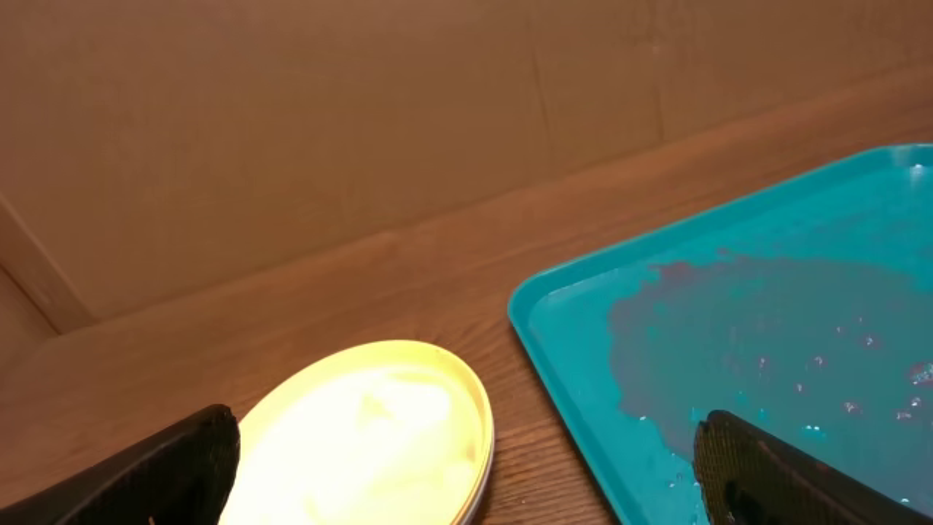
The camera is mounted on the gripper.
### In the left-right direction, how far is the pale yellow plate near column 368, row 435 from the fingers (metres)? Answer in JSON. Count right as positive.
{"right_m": -0.067}

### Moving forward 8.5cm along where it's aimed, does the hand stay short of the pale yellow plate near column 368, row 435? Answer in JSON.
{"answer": true}

